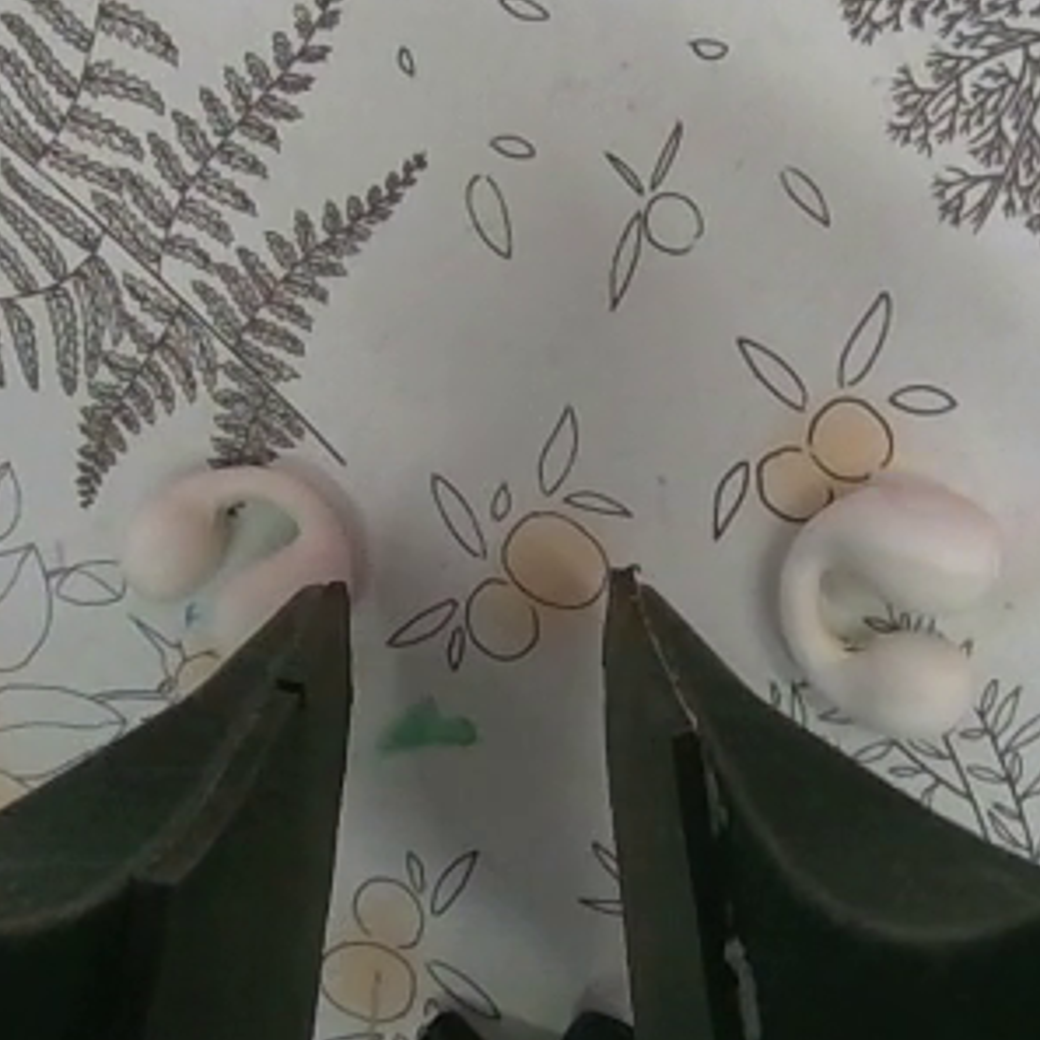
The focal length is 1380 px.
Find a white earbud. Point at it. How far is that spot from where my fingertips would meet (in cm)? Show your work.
Where the fingertips would meet: pixel (475, 616), depth ≈ 14.9 cm
White earbud: pixel (901, 537), depth ≈ 15.0 cm
Forward = object depth − fingertip depth = 15.0 − 14.9 = 0.1 cm
Right of the fingertips ≈ 4.7 cm
Down from the fingertips ≈ -0.8 cm
Distance = √(forward² + right² + down²) = √(0.1² + 4.7² + (-0.8)²) = 4.8 cm
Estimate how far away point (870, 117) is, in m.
0.150
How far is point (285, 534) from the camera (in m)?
0.169
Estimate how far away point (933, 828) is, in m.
0.083
